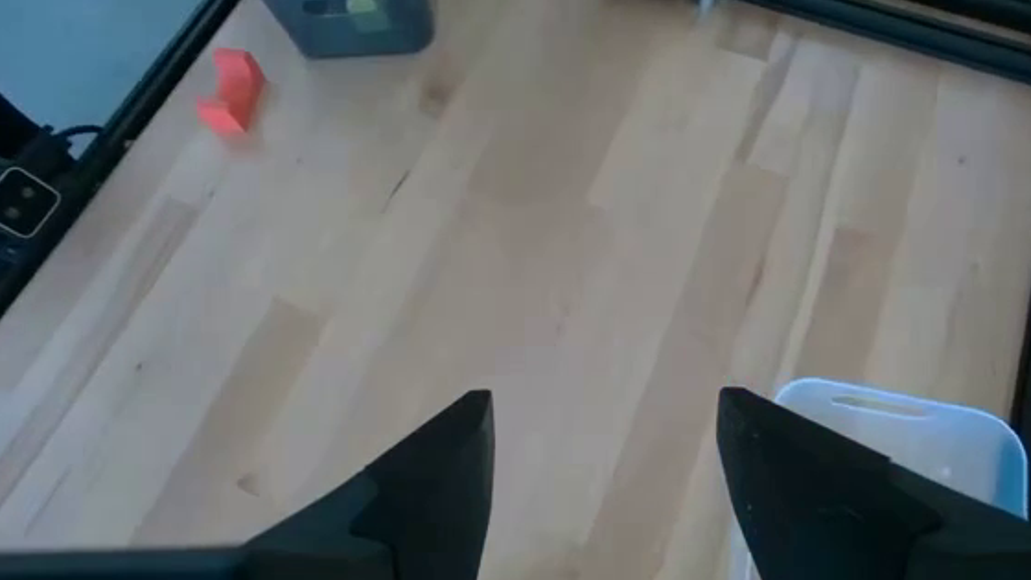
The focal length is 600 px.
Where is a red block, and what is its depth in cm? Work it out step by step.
Position in the image: (225, 111)
Edges: (217, 131), (244, 53)
Size in pixels = sqrt((244 - 217)**2 + (131 - 53)**2) = 83 px
Physical size ~ 6.8 cm
Distance = focal length * physical size / size in pixels = 600 * 6.8 / 83 = 49.2 cm
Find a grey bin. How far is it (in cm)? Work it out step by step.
Position in the image: (376, 23)
Edges: (282, 24), (433, 24)
Size in pixels = 433 - 282 = 151 px
Physical size ~ 12.7 cm
Distance = focal length * physical size / size in pixels = 600 * 12.7 / 151 = 50.5 cm
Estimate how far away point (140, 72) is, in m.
0.597
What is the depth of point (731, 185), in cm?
47.6
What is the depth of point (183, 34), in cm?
52.9
